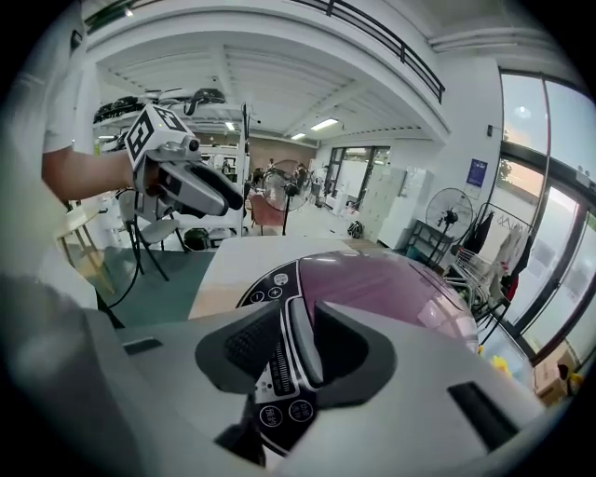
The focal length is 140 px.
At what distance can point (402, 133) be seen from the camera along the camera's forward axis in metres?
2.46

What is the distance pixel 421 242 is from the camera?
7.460 feet

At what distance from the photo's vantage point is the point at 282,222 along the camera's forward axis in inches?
101.51

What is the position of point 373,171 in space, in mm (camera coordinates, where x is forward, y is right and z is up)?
(3035, 1832, 1538)

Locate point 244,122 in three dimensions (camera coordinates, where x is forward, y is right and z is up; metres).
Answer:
(1.032, -0.491, 1.019)

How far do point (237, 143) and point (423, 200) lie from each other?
617.0 cm

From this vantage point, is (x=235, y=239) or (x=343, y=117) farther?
(x=343, y=117)

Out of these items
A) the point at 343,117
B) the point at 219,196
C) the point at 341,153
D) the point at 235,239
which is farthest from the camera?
the point at 341,153

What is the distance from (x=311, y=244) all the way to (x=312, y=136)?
18.984 feet

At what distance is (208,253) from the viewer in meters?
1.56

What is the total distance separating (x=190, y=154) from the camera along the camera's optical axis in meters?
0.17

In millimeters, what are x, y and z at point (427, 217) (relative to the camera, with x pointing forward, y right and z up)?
(2204, 2556, 345)

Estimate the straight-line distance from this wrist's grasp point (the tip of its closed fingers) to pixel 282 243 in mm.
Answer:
556

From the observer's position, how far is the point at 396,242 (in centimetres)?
249.2

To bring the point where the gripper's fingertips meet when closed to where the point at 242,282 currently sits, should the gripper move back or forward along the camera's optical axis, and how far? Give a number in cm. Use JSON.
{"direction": "forward", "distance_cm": 30.0}

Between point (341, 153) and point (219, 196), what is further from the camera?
point (341, 153)

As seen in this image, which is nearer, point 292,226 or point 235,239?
point 235,239

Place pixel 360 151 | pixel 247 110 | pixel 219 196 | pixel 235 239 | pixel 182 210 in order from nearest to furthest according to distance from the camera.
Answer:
pixel 219 196
pixel 182 210
pixel 235 239
pixel 247 110
pixel 360 151

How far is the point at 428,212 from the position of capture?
2.19m

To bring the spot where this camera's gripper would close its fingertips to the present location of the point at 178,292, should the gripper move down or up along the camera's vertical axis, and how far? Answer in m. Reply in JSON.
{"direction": "down", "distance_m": 0.466}

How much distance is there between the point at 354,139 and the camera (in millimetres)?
4045

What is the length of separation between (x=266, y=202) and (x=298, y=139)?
4302 mm

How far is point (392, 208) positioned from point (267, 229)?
2640mm

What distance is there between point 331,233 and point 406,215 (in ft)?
5.55

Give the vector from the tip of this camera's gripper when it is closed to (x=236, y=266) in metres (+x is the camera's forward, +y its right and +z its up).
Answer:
(0.358, -0.213, -0.059)

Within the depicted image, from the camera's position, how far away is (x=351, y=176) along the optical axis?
4.67 meters

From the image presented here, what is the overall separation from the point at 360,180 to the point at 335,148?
188.8cm
